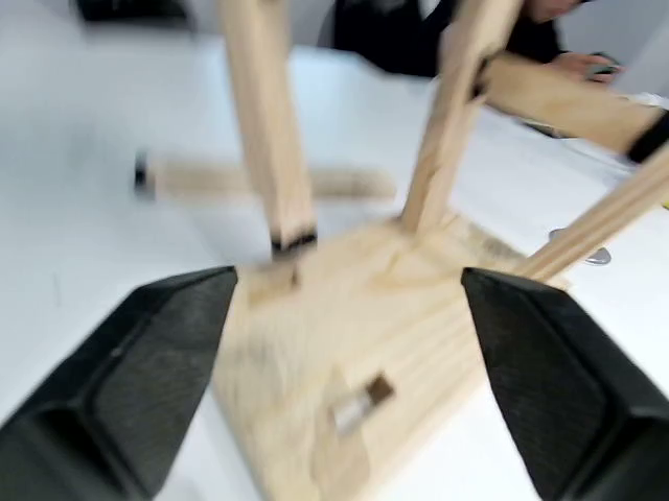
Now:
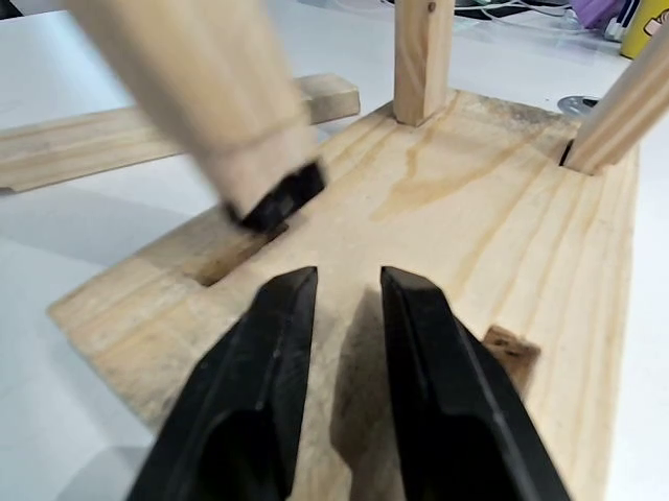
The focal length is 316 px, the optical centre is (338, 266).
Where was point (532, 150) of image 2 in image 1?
hidden
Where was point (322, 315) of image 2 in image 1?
[298, 336]
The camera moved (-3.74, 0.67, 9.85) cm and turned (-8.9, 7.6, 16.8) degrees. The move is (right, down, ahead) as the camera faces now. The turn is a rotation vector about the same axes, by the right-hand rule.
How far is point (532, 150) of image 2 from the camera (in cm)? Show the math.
Match in image 1: hidden, so can't triangulate
Depth by eye ≈ 17.5 cm
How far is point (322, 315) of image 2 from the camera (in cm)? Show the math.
Match in image 1: (298, 336)
Lens distortion: small
Without the rotation = (298, 336) rotated by (8.9, -7.6, -16.8) degrees = (272, 302)
Disparity in x = 272 − 322 = -50 px
Pixels from centre = 272 − 338 = -66 px
Depth = (focal length × move right − pixels from centre × move ahead) / disparity = (316 × (-3.74) − (-66) × 9.85) / (-50) = (-1181.84 − (-650.1)) / (-50) = -531.74 / (-50) = 10.6 cm
